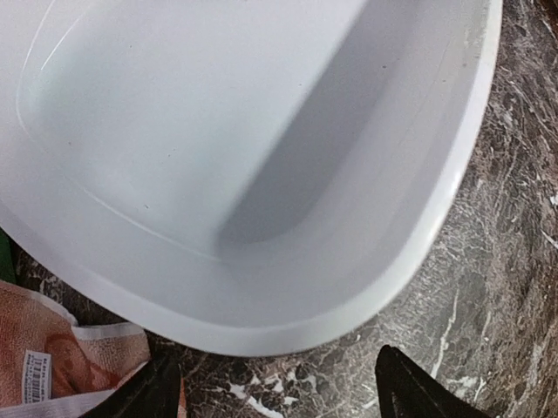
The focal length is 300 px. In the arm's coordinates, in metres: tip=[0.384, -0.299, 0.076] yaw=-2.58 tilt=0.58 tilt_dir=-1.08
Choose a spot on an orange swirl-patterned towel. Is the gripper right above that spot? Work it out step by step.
Orange swirl-patterned towel: pixel (52, 348)
Where the gripper would land: (272, 330)
Gap right in the picture ≈ -0.119 m
Gap up in the picture ≈ -0.014 m
Picture right, in the arm's axes = (cos(yaw), sin(yaw)) = (cos(-2.58), sin(-2.58)) = (-0.846, -0.533)
Picture up, in the arm's axes = (-sin(yaw), cos(yaw)) = (0.533, -0.846)
Move = gap right × picture right + gap up × picture up = -0.119 × (-0.846, -0.533) + (-0.014) × (0.533, -0.846) = (0.093, 0.075) m
Goal = tip + move = (0.384, -0.299) + (0.093, 0.075) = (0.477, -0.224) m
Distance to move = √(0.093² + 0.075²) = 0.119 m
Lined up (within 0.02 m)? 0.119 ≥ 0.02, so no
